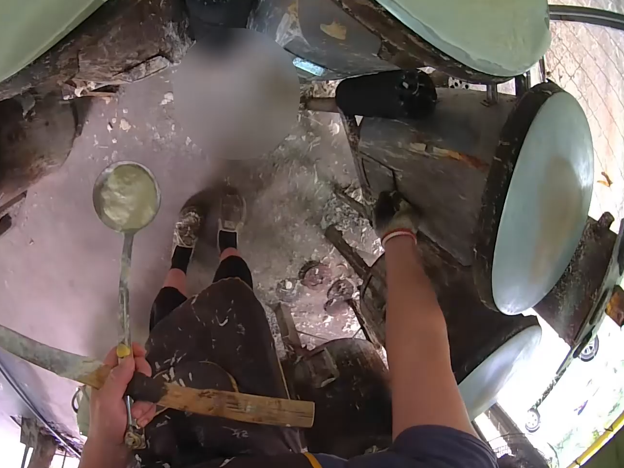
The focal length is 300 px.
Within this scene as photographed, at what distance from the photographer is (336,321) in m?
1.45

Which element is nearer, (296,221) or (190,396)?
(190,396)

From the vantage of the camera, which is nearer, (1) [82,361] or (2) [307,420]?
(1) [82,361]

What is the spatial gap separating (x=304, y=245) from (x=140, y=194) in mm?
900

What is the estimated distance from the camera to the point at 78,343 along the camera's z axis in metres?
1.06

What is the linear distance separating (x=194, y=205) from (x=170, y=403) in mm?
819

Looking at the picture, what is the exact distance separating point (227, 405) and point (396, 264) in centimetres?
34.2

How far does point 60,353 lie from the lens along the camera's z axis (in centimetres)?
20.2

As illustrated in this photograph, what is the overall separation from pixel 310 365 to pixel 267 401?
77.7cm

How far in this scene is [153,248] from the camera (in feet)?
3.24

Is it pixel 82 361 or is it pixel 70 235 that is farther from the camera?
pixel 70 235

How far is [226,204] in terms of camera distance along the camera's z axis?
1.01 metres

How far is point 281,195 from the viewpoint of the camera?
109.8 cm

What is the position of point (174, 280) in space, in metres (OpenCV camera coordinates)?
(-0.425, 0.144, 0.843)

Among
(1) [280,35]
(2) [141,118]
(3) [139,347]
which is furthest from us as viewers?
(2) [141,118]

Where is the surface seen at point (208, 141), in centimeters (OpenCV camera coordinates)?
(-34.5, -32.3, 93.8)

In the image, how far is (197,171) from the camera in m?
0.98

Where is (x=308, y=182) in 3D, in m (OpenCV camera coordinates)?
(-0.010, -0.193, 1.102)

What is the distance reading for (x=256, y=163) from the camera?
1.02 m

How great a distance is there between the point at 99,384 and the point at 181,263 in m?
0.81

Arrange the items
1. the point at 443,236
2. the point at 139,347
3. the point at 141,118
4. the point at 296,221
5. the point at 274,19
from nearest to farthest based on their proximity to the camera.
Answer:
the point at 139,347, the point at 274,19, the point at 443,236, the point at 141,118, the point at 296,221

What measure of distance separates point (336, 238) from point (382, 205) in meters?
0.49

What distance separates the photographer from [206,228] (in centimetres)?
101.1
